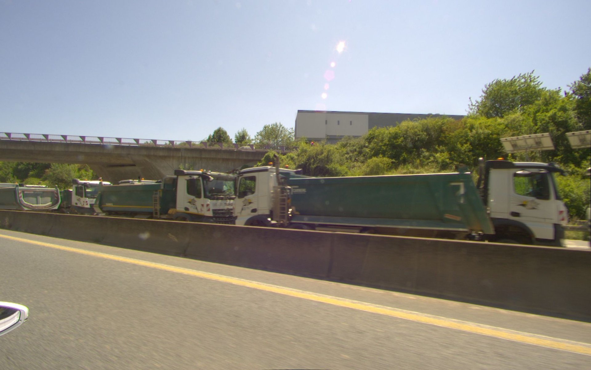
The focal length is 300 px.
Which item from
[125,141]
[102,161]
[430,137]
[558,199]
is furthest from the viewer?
[102,161]

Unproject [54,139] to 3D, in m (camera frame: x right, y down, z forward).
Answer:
(-34.73, -7.03, 43.51)

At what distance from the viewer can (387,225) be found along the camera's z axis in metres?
8.77

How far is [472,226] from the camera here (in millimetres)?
8065

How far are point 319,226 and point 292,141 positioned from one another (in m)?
52.3

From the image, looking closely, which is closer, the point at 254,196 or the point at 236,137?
the point at 254,196

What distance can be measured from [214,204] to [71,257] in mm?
5854

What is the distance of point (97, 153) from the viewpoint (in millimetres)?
45953

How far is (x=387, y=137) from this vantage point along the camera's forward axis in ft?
125

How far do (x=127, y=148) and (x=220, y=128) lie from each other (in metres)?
23.2

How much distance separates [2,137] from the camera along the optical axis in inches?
1646

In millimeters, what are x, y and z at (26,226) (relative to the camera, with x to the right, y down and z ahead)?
(-11595, 1493, 12978)

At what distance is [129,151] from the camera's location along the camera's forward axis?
43.1 meters

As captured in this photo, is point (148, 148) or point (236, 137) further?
point (236, 137)

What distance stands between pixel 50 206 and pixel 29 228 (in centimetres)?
1218

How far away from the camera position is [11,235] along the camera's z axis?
1120 centimetres

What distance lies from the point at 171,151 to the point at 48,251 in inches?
1487

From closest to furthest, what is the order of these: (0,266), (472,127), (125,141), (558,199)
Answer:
(0,266), (558,199), (472,127), (125,141)

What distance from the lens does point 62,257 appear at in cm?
735

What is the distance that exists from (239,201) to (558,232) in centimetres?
1045

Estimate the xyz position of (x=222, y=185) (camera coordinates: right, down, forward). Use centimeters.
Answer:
(-322, -20, 1325)

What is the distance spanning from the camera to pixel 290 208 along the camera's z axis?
38.0 feet

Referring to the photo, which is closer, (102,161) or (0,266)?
(0,266)
